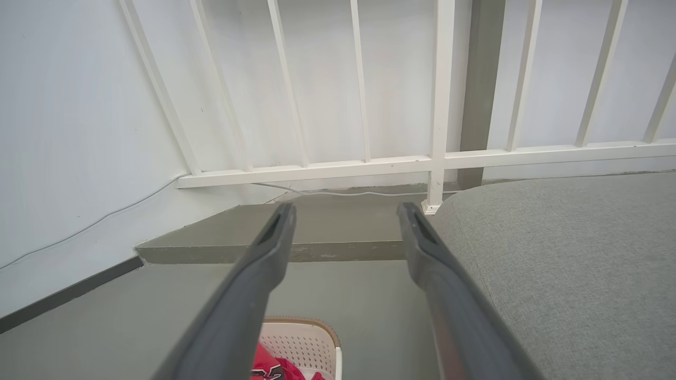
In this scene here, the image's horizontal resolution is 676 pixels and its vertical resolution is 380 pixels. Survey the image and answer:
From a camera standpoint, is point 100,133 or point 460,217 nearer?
point 460,217

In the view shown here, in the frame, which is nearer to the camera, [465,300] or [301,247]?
[465,300]

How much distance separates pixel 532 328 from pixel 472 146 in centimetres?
80.1

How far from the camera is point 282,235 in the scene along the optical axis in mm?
90

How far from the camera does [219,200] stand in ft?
3.257

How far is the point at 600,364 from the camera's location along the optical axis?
18.5 cm

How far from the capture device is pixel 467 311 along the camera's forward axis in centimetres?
6.3

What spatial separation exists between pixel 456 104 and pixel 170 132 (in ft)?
3.173

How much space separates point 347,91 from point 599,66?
0.687 m

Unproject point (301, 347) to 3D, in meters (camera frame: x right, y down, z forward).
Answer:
(-0.070, 0.298, 0.485)

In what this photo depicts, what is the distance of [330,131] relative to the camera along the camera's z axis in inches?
39.36

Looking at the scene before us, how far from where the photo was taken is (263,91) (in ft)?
3.077

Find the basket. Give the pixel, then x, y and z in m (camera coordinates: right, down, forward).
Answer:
(303,338), at (-0.065, 0.275, 0.474)

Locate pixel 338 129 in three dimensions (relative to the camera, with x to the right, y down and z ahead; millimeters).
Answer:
(2, -230, 994)

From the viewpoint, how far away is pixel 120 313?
0.718 metres

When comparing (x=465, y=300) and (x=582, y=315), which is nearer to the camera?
(x=465, y=300)

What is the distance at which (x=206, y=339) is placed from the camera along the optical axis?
0.057 m

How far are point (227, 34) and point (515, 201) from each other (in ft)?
3.035
